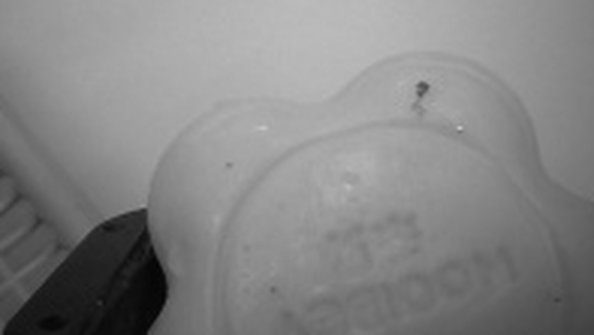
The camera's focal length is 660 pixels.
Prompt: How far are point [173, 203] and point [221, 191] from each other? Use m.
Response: 0.006 meters

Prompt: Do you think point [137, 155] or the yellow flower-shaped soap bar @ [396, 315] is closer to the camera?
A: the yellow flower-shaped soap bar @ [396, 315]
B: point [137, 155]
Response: A: the yellow flower-shaped soap bar @ [396, 315]

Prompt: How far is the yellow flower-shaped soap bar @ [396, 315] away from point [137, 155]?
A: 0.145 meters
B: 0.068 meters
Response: A: 0.145 meters

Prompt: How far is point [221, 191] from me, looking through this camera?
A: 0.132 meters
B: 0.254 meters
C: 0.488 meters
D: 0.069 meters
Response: D: 0.069 meters

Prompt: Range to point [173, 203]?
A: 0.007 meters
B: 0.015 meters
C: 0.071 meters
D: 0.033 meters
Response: C: 0.071 meters

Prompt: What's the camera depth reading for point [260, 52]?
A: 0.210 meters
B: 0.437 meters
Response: A: 0.210 meters

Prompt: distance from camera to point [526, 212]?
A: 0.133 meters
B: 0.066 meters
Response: B: 0.066 meters

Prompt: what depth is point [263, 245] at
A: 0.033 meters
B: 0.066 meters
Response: B: 0.066 meters

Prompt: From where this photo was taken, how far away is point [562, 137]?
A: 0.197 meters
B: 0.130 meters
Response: A: 0.197 meters

